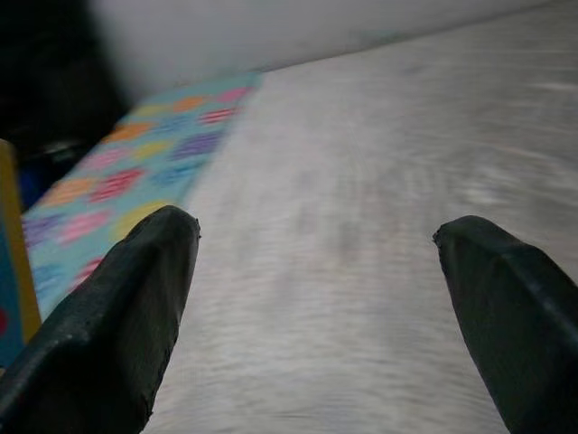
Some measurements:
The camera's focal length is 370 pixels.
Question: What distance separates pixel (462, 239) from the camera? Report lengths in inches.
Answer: 3.5 in

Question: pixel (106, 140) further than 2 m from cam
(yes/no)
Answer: no

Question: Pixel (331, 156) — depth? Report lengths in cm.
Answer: 74.8 cm

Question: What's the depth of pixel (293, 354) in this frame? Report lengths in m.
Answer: 0.422 m

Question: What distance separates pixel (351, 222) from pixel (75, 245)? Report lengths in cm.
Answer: 55.5 cm

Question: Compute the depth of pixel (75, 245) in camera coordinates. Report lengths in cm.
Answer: 74.1 cm

